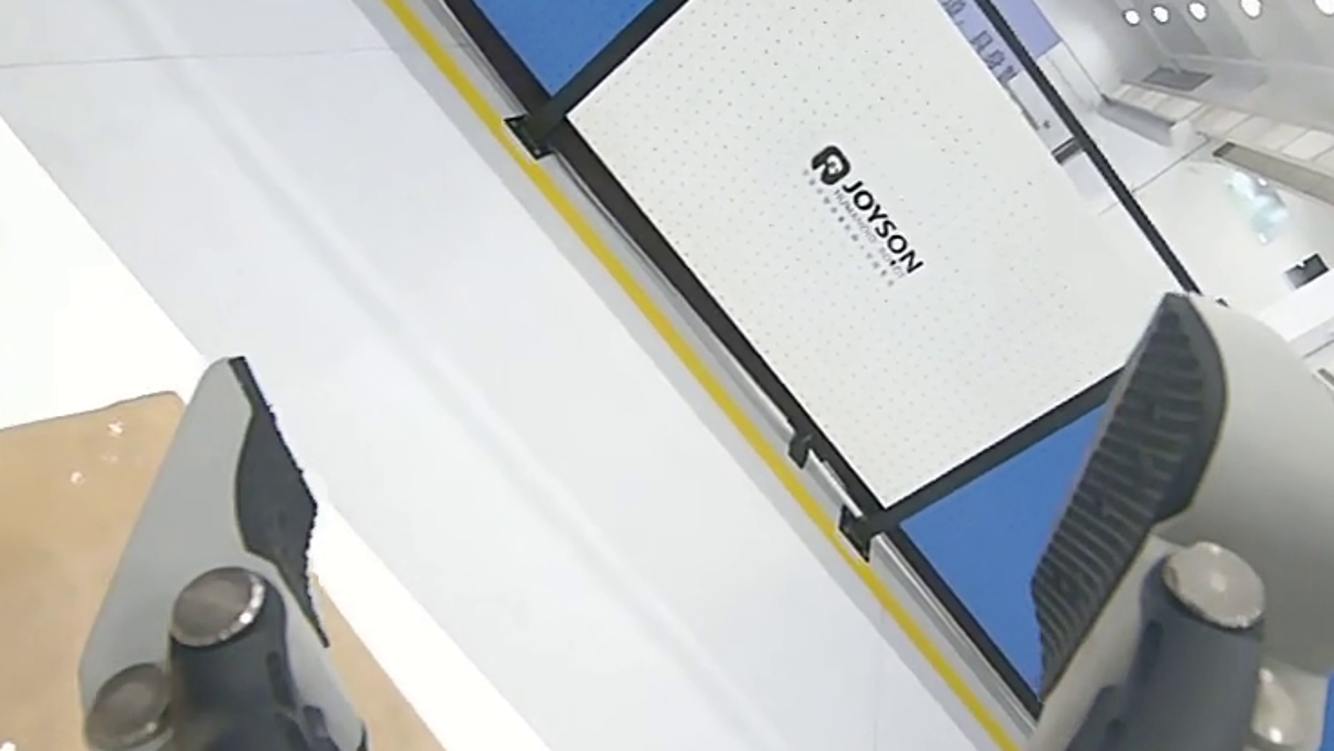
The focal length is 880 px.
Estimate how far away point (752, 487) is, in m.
2.158
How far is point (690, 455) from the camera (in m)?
2.030
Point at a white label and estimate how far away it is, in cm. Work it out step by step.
Position in the image: (813, 138)
Endpoints: (730, 315), (1006, 94)
Apparent span = √((1006 − 730)² + (315 − 94)²) = 354 px
Real span ≈ 91.0 cm
Distance = focal length × real span / apparent span = 880 × 91.0 / 354 = 226.2 cm
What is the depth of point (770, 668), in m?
1.795
